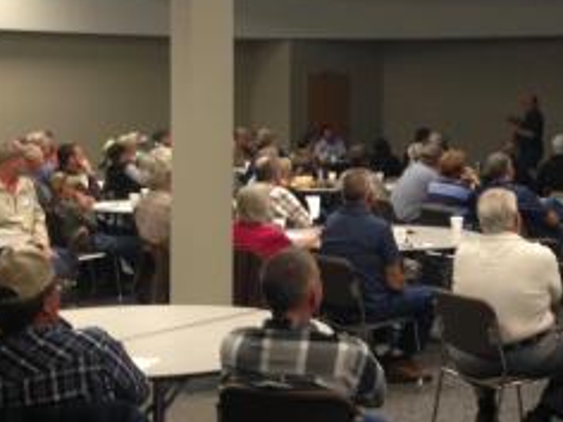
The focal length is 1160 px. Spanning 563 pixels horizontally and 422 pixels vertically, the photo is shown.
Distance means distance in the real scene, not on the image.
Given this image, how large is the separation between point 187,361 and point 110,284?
5.81 m

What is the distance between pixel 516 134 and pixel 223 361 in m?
10.7

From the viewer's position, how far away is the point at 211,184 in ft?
22.8

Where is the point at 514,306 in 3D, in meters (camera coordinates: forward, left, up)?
(4.96, -1.00, -0.41)

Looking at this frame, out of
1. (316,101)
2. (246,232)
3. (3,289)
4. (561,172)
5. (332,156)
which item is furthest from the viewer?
(316,101)

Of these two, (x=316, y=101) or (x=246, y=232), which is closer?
(x=246, y=232)

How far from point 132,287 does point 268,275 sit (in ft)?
19.1

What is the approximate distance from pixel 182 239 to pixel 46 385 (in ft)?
13.3

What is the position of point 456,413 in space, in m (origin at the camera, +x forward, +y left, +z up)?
(5.87, -0.89, -1.03)

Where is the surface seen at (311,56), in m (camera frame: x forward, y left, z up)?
(17.41, -0.45, 2.33)

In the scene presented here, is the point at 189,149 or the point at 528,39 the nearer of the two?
the point at 189,149

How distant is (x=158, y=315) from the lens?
4.64 meters

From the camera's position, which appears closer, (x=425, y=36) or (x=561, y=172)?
(x=561, y=172)

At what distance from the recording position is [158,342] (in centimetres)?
415

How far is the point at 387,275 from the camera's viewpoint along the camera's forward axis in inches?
240

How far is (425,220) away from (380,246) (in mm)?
2387

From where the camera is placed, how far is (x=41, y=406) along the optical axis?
9.60 ft

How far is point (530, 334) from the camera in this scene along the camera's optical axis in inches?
196

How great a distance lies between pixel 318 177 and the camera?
473 inches

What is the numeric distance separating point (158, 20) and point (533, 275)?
39.8ft

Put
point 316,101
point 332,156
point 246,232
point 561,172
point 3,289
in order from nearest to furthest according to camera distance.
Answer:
point 3,289
point 246,232
point 561,172
point 332,156
point 316,101

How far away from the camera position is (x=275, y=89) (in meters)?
17.2

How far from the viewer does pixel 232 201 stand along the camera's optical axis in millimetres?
7243
